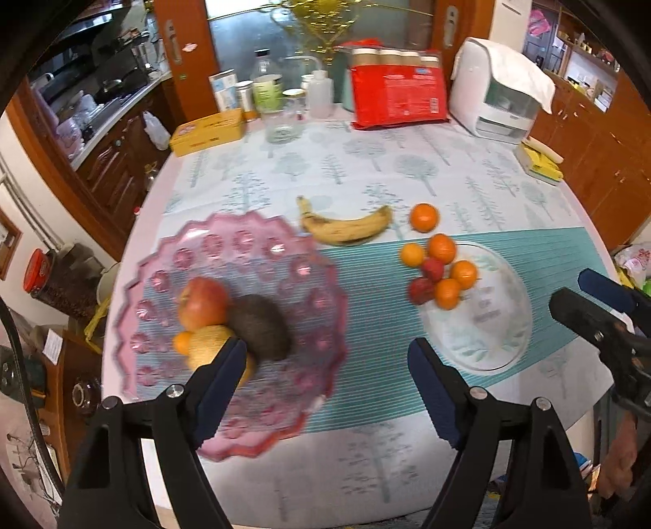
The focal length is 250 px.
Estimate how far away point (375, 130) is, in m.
0.511
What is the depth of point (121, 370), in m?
0.199
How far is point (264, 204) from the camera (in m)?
0.393
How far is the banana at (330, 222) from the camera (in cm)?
35.6
